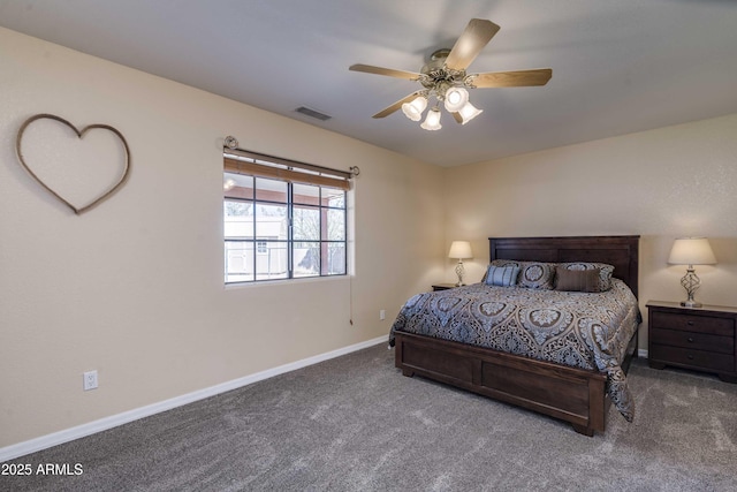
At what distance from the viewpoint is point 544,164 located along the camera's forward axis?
445 cm

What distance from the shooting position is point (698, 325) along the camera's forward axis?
317cm

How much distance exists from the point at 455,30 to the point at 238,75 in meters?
1.56

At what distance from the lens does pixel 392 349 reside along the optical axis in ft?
13.2

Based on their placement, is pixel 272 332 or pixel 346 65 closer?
pixel 346 65

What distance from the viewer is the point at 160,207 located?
2602 mm

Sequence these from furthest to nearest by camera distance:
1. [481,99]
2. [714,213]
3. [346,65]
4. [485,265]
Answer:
[485,265] → [714,213] → [481,99] → [346,65]

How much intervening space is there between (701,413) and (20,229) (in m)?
4.71

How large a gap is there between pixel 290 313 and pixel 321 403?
101 cm

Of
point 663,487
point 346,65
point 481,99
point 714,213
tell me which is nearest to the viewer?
point 663,487

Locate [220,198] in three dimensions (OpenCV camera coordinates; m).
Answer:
(-1.26, -0.40, 2.92)

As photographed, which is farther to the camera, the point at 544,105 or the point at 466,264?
the point at 466,264

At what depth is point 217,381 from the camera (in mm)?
2887

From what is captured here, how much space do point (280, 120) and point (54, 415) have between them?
2.79 meters

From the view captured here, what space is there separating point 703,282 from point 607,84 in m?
2.40

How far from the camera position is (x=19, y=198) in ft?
6.79

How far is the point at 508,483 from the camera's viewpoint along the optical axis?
1794mm

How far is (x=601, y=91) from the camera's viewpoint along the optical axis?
9.00ft

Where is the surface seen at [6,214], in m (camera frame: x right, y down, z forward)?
(-2.14, -0.18, 2.03)

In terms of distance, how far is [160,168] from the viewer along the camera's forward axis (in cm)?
260

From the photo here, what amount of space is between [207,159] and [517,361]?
9.50 ft

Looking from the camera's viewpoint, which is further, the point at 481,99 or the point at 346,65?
the point at 481,99

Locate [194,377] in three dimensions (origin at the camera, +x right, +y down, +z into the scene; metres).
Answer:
(-1.40, 1.05, 2.75)
